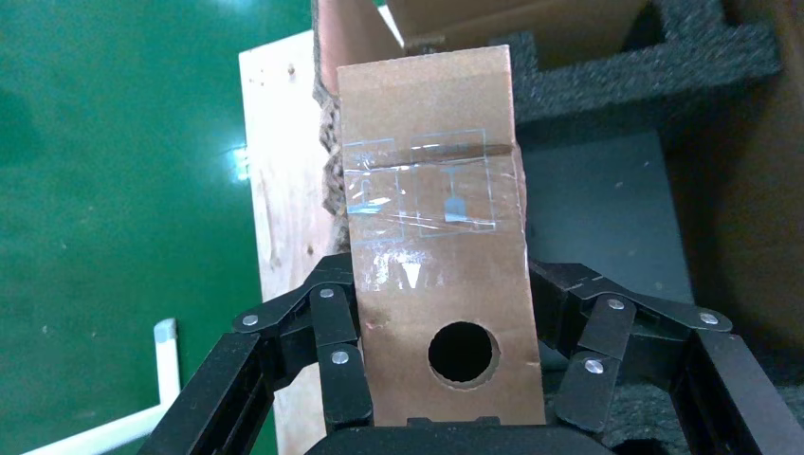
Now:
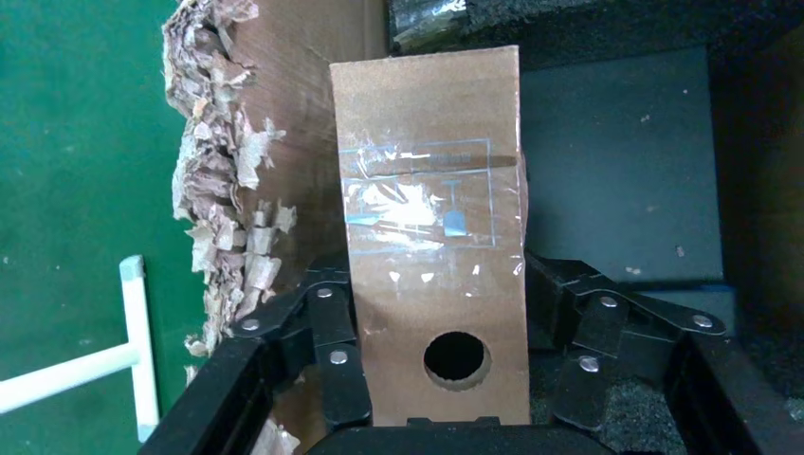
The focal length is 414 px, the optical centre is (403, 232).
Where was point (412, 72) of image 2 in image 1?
moved
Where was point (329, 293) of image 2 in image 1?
on the gripper
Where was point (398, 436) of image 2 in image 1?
on the gripper
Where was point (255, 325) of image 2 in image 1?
on the gripper
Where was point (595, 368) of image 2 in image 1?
on the gripper
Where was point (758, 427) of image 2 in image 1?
on the gripper
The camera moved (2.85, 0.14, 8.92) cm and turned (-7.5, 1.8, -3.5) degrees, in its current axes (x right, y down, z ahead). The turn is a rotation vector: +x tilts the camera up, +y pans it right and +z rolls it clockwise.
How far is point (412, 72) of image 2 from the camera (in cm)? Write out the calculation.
In image 1: it moved, so can't triangulate
Depth ≈ 12.2 cm
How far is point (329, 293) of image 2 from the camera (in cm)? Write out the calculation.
In image 1: it moves with the camera, so can't triangulate
Depth ≈ 12.5 cm
